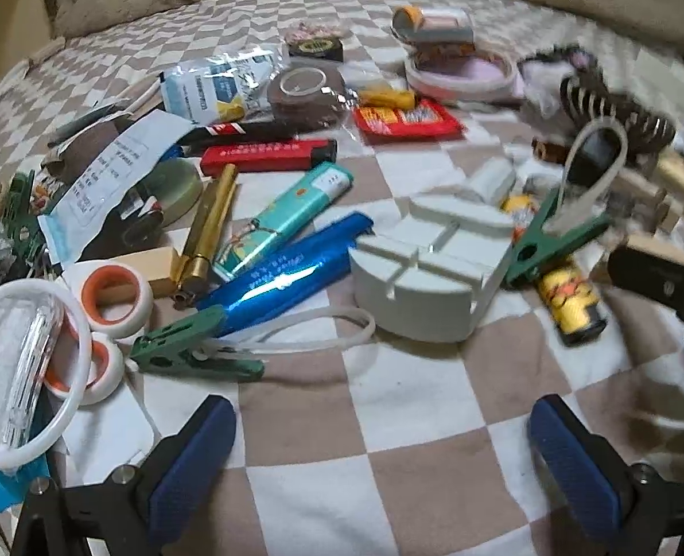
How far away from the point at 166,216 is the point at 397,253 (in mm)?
120

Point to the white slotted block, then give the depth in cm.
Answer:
(433,272), 10.9 cm

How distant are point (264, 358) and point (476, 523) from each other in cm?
9.1

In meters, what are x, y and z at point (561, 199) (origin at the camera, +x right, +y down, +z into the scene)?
(0.103, -0.039, 0.142)

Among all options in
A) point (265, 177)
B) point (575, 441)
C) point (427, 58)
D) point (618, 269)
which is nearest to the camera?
point (575, 441)

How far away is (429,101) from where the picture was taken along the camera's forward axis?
226 millimetres

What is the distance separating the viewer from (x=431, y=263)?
0.358ft

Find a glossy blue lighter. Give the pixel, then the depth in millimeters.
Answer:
(287,269), 136 millimeters

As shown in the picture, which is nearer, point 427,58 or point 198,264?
point 198,264

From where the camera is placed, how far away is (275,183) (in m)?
0.180

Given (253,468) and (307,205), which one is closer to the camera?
(253,468)

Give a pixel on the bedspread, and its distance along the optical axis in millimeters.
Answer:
(396, 484), 93 millimeters

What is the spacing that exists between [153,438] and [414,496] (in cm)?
8.8

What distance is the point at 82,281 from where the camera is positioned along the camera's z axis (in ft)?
0.401

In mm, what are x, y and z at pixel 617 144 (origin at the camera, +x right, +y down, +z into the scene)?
(167, -87, 158)

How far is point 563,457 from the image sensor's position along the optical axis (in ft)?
0.243

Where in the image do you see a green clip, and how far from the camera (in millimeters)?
(548,243), 127 millimeters

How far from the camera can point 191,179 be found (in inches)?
6.81

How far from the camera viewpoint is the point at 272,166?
18.4 cm

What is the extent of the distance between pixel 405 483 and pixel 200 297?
10.2cm

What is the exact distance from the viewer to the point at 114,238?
142 millimetres
